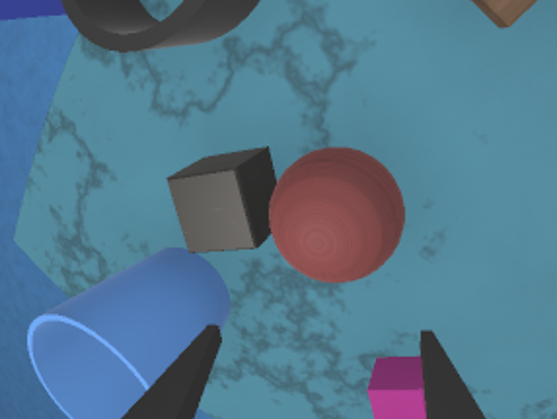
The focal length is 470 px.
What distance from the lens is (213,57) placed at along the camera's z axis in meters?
0.22

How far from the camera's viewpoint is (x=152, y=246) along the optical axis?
27.9 centimetres

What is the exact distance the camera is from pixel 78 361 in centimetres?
23.8

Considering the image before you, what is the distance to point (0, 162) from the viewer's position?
1.65 meters

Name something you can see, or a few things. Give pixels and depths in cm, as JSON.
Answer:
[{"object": "cup", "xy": [133, 328], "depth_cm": 19.4}, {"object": "block", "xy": [398, 392], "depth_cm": 21.9}, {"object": "cube", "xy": [224, 199], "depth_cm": 20.3}, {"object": "ball", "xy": [337, 215], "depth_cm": 16.7}]

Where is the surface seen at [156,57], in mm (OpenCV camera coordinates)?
(-65, -78, 233)

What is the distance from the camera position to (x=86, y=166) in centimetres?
27.7

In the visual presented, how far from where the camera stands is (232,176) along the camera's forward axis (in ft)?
0.65

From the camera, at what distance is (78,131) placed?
270 millimetres

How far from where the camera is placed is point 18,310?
1979 mm
